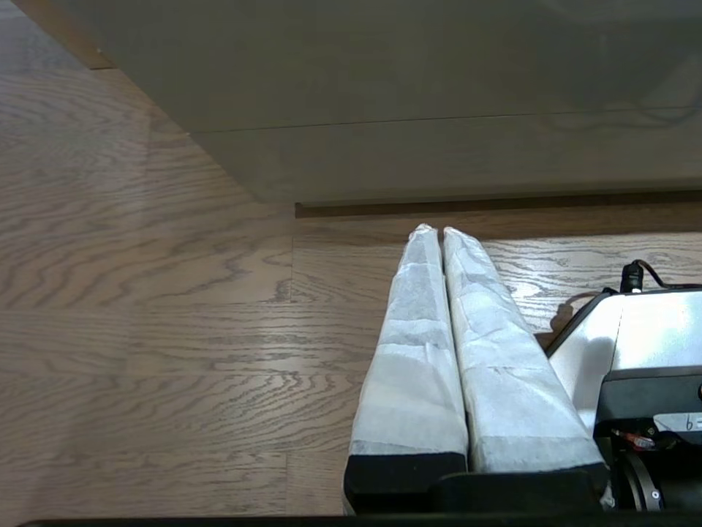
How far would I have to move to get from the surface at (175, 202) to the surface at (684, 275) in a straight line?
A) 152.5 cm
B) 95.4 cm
B
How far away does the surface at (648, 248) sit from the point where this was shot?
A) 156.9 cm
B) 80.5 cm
B
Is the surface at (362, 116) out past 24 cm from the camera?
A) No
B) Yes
B
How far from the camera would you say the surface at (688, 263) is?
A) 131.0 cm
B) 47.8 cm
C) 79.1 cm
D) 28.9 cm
C
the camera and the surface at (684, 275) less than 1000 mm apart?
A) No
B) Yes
B
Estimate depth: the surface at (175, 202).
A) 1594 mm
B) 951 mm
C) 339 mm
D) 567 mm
B
